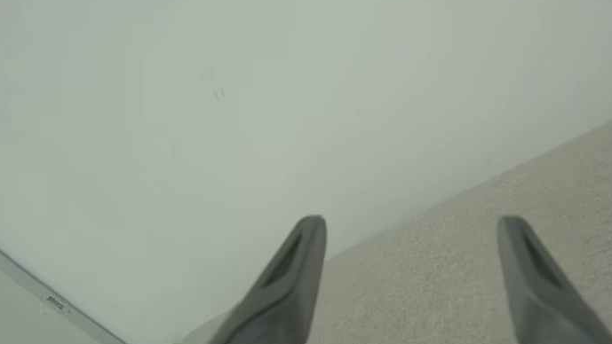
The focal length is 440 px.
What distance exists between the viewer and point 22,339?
39.96 inches

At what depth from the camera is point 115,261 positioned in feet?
3.18

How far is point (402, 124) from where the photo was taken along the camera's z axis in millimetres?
613

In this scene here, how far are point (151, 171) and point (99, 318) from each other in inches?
19.43

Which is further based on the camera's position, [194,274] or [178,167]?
[194,274]

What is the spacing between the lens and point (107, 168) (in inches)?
33.18

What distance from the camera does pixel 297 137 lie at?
0.68m

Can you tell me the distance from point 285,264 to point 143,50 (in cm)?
67.5

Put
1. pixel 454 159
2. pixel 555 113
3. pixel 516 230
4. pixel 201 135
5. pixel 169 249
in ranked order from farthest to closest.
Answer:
pixel 169 249 > pixel 201 135 > pixel 454 159 > pixel 555 113 > pixel 516 230

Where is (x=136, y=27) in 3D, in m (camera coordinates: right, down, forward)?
(-0.231, -0.201, 0.686)

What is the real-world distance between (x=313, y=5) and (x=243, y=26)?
0.341ft

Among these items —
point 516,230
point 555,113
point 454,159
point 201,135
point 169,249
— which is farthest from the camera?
point 169,249

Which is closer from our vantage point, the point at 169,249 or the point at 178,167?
the point at 178,167

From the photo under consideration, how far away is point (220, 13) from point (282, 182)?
0.852 ft

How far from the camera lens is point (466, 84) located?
557 millimetres

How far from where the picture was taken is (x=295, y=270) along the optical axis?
0.294 feet

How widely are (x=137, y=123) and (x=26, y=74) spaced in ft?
0.62

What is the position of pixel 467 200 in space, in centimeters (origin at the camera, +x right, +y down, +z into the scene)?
(16.6, 2.9, 43.0)

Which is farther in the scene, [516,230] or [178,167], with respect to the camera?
[178,167]

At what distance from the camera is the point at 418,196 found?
0.66 m

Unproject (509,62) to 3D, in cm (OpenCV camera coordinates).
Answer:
(25.6, -14.3, 52.4)

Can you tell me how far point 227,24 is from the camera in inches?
24.98

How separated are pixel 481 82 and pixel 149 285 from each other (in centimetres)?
78.3
